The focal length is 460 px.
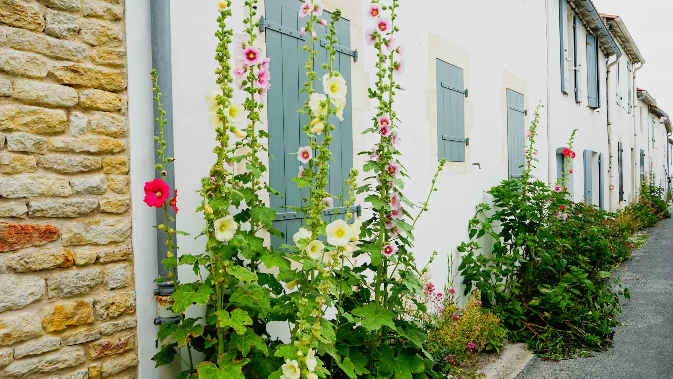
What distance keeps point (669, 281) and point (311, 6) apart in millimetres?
7477

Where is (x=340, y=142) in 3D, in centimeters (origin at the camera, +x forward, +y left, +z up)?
(348, -3, 35)

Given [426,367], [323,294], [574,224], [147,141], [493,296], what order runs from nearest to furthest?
[323,294]
[147,141]
[426,367]
[493,296]
[574,224]

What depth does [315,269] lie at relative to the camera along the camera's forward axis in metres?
2.17

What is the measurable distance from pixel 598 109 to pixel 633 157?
21.0 feet

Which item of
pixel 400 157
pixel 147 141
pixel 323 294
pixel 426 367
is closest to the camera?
pixel 323 294

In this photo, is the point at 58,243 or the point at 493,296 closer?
the point at 58,243

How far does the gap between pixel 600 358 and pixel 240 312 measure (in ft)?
13.0

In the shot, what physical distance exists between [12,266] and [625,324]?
5.97m

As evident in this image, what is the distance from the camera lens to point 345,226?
81.1 inches

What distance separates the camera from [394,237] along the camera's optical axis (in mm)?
3980

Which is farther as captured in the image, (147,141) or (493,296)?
(493,296)

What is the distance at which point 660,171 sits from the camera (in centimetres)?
2444

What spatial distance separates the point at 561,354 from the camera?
4.50 meters

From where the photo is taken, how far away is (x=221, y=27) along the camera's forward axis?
201 centimetres

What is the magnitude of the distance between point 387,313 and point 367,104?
6.19ft

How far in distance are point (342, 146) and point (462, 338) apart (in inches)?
83.1

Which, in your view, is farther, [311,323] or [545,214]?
[545,214]

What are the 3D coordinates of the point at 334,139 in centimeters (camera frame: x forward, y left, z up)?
(343, 1, 37)

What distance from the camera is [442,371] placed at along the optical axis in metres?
3.54

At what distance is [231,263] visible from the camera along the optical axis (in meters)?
2.04

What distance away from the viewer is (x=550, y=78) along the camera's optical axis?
8.38m

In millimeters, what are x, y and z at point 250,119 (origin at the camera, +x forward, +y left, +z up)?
(2621, 492, 398)
